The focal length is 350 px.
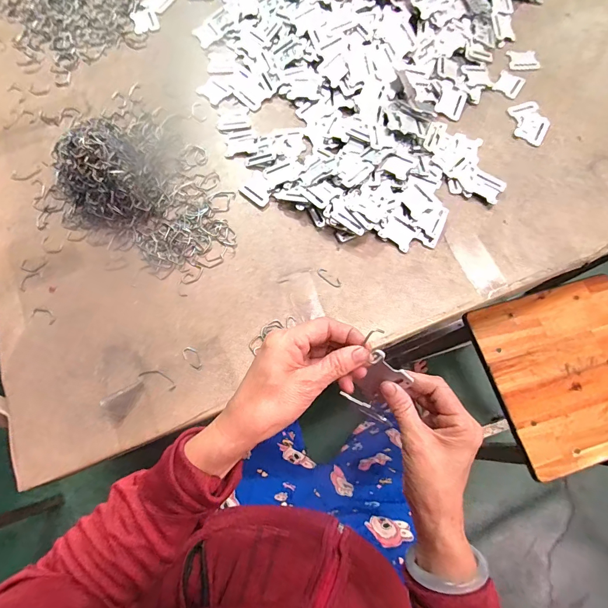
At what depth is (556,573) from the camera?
1025 mm

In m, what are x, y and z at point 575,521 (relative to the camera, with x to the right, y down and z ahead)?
(0.834, 0.671, 1.063)

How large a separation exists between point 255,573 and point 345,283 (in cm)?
33.8

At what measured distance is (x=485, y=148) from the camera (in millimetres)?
544

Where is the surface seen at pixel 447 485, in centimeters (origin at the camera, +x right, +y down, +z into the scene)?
(11.0, 13.9, 26.5)

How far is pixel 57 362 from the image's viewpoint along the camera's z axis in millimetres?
446

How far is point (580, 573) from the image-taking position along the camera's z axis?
1013 millimetres

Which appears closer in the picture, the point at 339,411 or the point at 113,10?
the point at 113,10

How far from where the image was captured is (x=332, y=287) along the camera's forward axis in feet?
1.563

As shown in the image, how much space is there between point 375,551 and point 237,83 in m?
0.719

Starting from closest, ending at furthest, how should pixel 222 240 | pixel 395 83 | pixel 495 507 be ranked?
pixel 222 240 < pixel 395 83 < pixel 495 507

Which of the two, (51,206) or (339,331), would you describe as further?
(51,206)

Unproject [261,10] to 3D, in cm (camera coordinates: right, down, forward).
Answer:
(-7.6, -51.8, 60.9)

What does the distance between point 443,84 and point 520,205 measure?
0.241m

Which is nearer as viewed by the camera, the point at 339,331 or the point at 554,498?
the point at 339,331

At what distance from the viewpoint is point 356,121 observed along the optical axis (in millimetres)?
541

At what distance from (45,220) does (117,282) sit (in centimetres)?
15.2

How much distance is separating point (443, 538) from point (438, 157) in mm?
494

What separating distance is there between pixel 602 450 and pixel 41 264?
89.5 centimetres

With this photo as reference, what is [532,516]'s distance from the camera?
1.045m

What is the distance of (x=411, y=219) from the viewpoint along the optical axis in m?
0.490

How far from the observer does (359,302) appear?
0.473 meters

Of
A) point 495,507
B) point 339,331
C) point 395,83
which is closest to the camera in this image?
point 339,331
